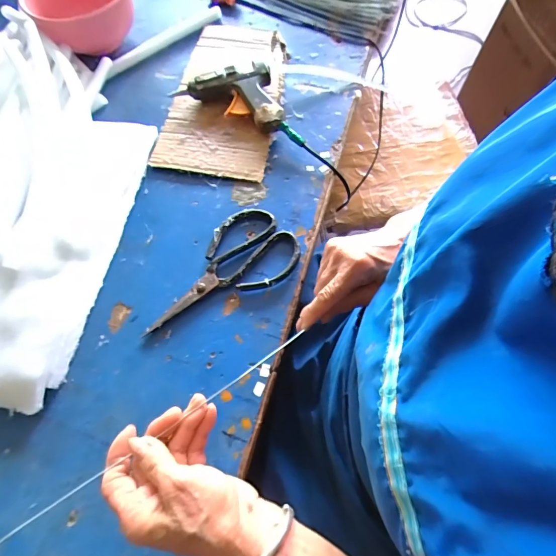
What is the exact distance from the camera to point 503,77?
1.028m

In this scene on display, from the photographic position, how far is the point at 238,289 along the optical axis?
0.395 m

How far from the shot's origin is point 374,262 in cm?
30.7

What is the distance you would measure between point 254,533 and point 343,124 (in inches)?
17.79

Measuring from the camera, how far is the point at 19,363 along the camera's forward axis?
0.343 meters

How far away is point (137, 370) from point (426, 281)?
29.0 centimetres

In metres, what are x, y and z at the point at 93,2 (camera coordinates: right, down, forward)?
(-0.294, -0.439, 0.586)

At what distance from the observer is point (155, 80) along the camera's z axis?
540mm

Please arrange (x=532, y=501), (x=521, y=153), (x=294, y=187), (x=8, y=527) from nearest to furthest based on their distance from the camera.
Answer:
(x=532, y=501) → (x=521, y=153) → (x=8, y=527) → (x=294, y=187)

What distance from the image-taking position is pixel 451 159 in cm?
70.2

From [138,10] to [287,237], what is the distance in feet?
1.565

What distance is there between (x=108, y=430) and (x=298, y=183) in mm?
336

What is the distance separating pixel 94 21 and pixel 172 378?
18.64 inches

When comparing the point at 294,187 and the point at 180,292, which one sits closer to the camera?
the point at 180,292

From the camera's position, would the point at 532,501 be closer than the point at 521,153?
Yes

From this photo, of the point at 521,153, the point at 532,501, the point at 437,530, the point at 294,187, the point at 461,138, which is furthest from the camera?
the point at 461,138

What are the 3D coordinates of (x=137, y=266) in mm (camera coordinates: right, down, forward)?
(-160, -13, 419)

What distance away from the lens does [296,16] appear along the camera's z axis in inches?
22.68

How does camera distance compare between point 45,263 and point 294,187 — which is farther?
point 294,187

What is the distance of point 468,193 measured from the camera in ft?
0.782

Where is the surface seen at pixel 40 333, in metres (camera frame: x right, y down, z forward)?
(-0.228, 0.053, 0.353)

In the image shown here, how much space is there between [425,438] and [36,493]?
1.117ft

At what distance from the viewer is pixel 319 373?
0.428 meters
